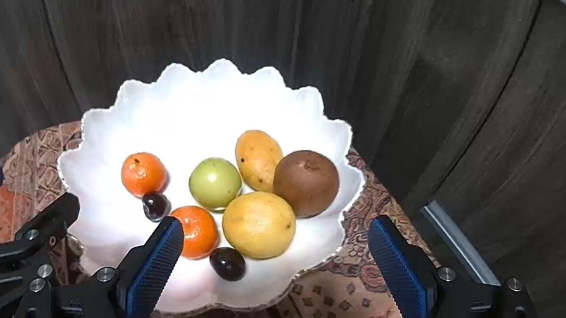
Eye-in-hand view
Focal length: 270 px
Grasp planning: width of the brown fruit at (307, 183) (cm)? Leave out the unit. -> 5.4
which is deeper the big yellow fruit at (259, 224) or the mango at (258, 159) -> mango
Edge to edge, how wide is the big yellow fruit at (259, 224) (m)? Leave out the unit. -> 0.058
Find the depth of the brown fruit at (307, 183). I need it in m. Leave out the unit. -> 0.201
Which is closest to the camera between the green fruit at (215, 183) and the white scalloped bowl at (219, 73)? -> green fruit
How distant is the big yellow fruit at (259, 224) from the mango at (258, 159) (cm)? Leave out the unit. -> 8.1
